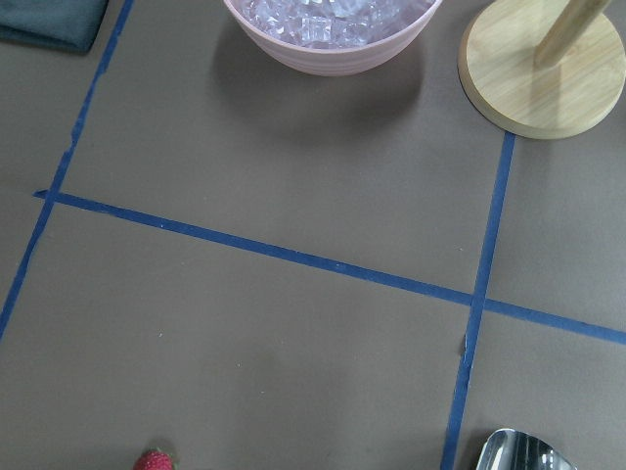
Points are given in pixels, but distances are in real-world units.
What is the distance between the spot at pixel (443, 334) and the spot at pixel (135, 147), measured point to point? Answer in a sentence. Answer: distance from the spot at pixel (443, 334) to the spot at pixel (135, 147) is roughly 330 mm
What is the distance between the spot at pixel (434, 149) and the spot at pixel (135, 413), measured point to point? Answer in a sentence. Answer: distance from the spot at pixel (434, 149) to the spot at pixel (135, 413) is roughly 350 mm
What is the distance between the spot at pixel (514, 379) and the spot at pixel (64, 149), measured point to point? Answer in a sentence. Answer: distance from the spot at pixel (514, 379) to the spot at pixel (64, 149) is roughly 457 mm
